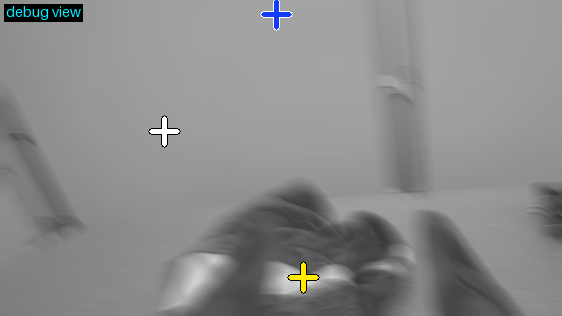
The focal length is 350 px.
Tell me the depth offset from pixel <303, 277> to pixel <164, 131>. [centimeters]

71.4

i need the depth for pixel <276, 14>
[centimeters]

75.4

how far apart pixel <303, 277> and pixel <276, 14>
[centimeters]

64.2

